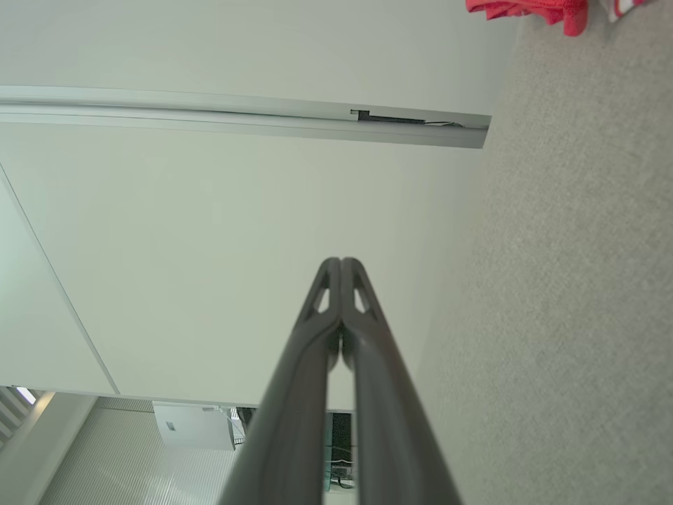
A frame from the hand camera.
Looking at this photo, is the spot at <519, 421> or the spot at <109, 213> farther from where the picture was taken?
That's the spot at <109, 213>.
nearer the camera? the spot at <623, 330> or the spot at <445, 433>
The spot at <623, 330>, by the look of it.
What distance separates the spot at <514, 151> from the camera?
Roughly 28.3 centimetres.
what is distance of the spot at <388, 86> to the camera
Depth: 60.2 centimetres.
